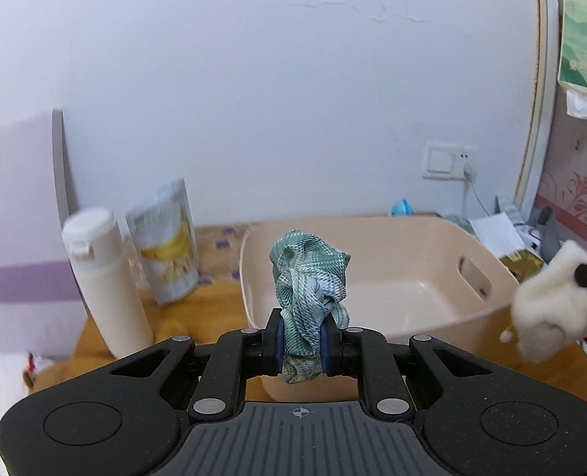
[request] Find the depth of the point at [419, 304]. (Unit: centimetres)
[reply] 42.5 centimetres.
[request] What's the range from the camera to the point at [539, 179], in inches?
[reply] Roughly 27.8 inches.
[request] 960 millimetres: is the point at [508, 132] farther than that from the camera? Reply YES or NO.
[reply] NO
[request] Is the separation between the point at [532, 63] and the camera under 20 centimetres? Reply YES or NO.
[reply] NO
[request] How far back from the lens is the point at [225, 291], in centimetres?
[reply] 45.5 centimetres from the camera.
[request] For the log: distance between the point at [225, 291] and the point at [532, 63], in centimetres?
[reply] Estimated: 98.3 centimetres.
